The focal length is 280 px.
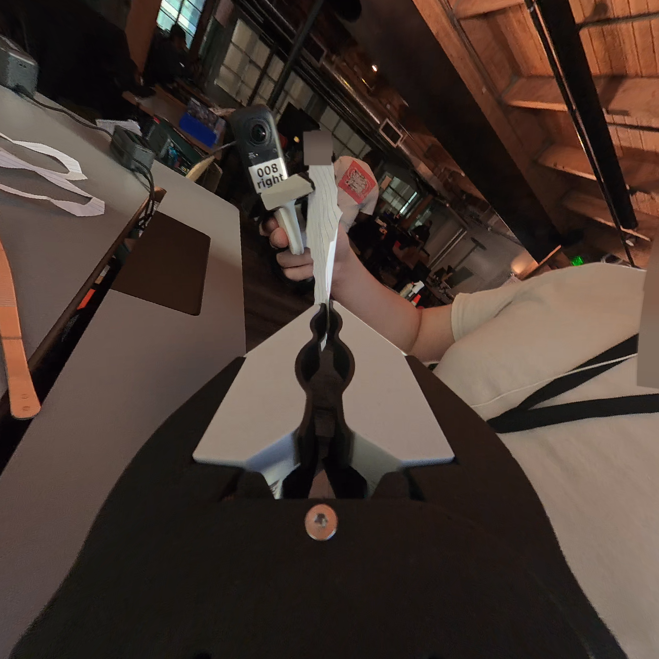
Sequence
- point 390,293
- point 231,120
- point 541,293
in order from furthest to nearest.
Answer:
point 390,293, point 541,293, point 231,120

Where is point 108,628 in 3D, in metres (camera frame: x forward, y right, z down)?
(0.039, -0.031, 0.042)

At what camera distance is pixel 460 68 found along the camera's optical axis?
11.299ft

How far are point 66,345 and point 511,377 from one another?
427 millimetres

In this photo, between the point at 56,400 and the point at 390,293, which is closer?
the point at 56,400

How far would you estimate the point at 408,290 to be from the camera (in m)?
2.522

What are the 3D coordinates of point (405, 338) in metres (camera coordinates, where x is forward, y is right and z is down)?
(0.435, 0.120, 0.015)

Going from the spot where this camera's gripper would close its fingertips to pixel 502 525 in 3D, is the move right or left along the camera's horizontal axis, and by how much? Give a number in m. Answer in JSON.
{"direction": "right", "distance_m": 0.034}

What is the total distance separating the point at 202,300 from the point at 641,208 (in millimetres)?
6000

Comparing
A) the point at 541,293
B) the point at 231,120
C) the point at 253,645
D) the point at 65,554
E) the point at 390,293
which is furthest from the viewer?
the point at 390,293

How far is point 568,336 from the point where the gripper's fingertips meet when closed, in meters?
0.280

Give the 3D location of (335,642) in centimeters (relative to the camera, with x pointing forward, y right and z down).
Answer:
(3.8, 0.1, 4.3)

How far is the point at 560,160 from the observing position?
4.081m

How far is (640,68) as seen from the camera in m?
2.462

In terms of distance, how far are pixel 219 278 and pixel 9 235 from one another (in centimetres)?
22.6

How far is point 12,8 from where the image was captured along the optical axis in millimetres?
1881

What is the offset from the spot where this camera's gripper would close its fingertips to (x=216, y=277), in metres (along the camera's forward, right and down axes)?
(0.296, -0.183, -0.070)

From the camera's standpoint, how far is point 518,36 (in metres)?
3.066

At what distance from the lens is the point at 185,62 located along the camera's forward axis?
12.024ft

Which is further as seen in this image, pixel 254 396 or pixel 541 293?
pixel 541 293

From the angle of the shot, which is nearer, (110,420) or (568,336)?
(110,420)

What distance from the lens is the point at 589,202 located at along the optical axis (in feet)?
15.290

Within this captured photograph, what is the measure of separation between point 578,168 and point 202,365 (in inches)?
217.05

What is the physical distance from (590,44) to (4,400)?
4491 millimetres

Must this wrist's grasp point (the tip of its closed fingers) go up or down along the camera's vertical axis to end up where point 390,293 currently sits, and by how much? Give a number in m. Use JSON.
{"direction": "up", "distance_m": 0.041}

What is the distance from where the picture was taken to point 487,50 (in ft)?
11.113

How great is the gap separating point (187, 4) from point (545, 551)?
691.1cm
